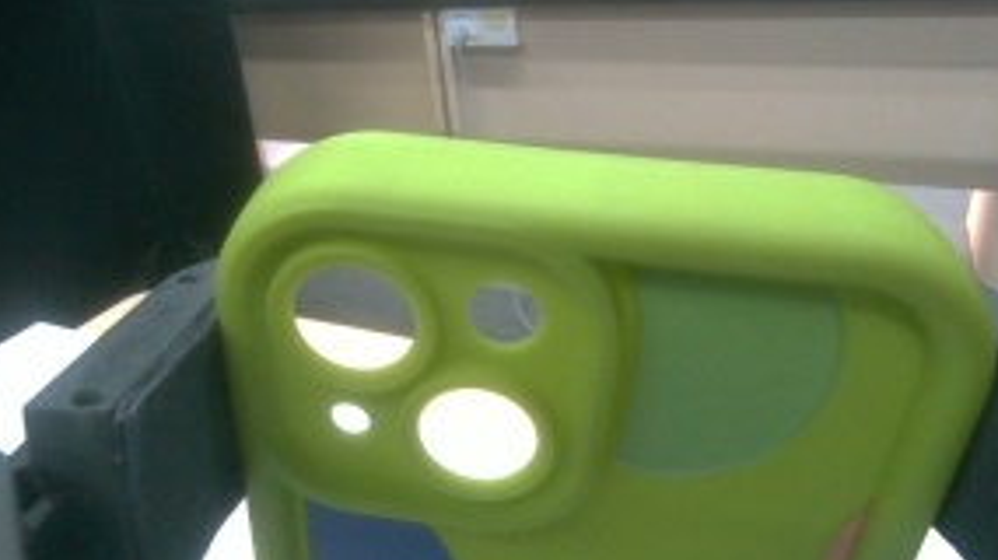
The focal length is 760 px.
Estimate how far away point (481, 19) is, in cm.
164.4
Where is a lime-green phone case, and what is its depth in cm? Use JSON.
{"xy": [607, 470], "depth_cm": 8.3}
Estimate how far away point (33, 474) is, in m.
0.067
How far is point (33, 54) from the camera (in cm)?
140.6
